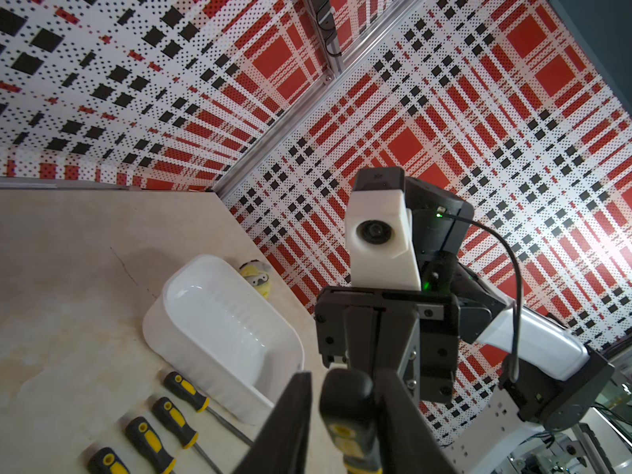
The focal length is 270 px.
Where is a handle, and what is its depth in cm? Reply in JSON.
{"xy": [166, 410], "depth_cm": 29.7}
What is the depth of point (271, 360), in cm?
49.5
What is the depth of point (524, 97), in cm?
69.0
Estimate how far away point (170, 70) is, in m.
0.406
